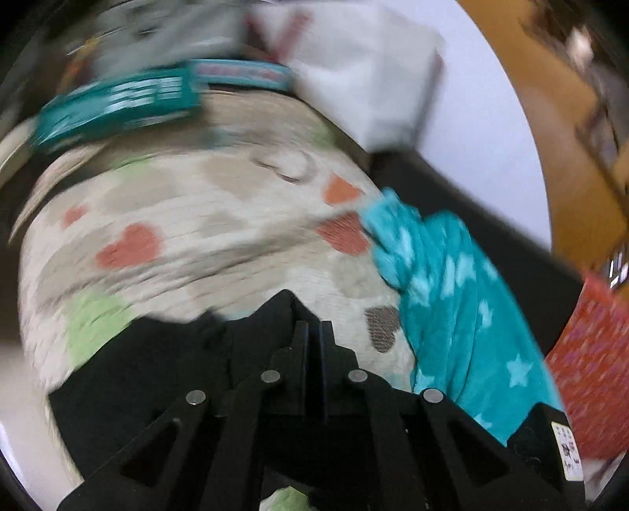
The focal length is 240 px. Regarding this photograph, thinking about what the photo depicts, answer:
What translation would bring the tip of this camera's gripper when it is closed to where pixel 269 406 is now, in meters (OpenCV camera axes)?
(-0.012, 0.006, -0.070)

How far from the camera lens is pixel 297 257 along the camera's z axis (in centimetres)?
34.4

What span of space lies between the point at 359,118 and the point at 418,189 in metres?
0.208

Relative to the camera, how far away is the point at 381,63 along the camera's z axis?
343 millimetres

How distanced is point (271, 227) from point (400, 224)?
207 mm

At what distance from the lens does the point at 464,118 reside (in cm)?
42.4

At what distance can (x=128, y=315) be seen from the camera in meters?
0.205

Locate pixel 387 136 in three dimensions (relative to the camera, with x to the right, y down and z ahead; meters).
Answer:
(0.167, -0.288, 0.477)

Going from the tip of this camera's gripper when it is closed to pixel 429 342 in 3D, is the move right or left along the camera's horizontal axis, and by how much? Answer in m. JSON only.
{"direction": "right", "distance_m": 0.165}

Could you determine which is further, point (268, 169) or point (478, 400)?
point (268, 169)

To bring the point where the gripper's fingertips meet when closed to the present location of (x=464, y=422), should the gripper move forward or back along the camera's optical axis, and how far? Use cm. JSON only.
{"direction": "back", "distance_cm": 8.4}

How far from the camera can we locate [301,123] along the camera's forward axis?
490 mm

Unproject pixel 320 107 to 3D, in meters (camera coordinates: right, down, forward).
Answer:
(0.015, -0.355, 0.468)

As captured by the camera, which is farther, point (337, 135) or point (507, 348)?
point (337, 135)

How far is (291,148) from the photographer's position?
473 mm

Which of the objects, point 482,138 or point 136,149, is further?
point 482,138

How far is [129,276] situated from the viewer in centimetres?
22.1

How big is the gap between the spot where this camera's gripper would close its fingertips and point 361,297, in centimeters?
23.7

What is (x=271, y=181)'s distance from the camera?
39.3cm

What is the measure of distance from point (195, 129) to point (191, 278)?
11.73 inches

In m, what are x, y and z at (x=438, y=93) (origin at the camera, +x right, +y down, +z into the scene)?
(0.324, -0.442, 0.450)

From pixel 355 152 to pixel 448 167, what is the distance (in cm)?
24.3

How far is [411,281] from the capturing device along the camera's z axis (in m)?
0.340

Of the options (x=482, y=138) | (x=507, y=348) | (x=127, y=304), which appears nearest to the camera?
(x=127, y=304)

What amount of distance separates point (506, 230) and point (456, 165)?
21.7 cm

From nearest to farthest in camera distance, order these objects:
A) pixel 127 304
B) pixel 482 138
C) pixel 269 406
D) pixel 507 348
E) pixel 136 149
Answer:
1. pixel 269 406
2. pixel 127 304
3. pixel 507 348
4. pixel 136 149
5. pixel 482 138

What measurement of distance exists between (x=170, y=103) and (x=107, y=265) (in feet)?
0.914
